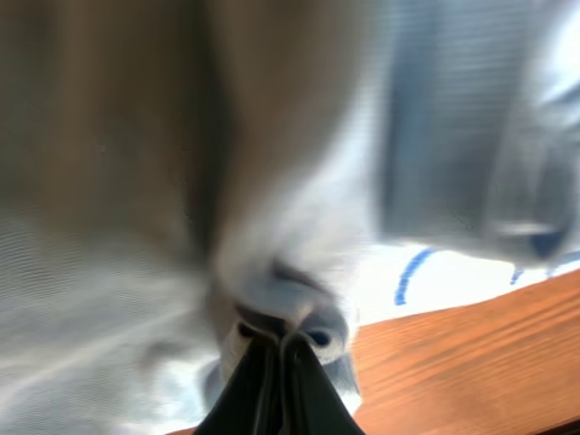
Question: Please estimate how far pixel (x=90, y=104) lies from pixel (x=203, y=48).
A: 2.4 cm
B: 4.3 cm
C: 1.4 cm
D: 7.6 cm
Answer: A: 2.4 cm

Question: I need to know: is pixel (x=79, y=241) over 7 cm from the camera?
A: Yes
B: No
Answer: A: Yes

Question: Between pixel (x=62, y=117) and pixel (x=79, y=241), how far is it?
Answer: 2.9 cm

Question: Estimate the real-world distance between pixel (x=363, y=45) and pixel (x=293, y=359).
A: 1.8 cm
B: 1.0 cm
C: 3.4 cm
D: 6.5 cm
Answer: D: 6.5 cm

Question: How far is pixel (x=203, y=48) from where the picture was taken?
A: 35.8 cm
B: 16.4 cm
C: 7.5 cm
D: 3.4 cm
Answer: C: 7.5 cm

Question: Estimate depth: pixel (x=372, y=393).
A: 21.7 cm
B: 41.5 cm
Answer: A: 21.7 cm

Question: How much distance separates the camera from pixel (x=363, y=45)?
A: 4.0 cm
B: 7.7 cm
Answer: B: 7.7 cm

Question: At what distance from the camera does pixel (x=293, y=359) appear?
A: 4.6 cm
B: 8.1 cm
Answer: B: 8.1 cm

